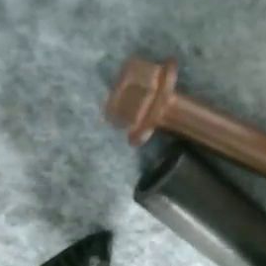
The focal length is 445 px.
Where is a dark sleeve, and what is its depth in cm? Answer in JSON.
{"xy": [210, 212], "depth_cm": 9.5}
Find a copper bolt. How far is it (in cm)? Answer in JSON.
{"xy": [249, 147], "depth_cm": 9.2}
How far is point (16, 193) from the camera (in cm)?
10.3
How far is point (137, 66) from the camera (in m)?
0.088
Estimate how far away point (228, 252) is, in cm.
9.8
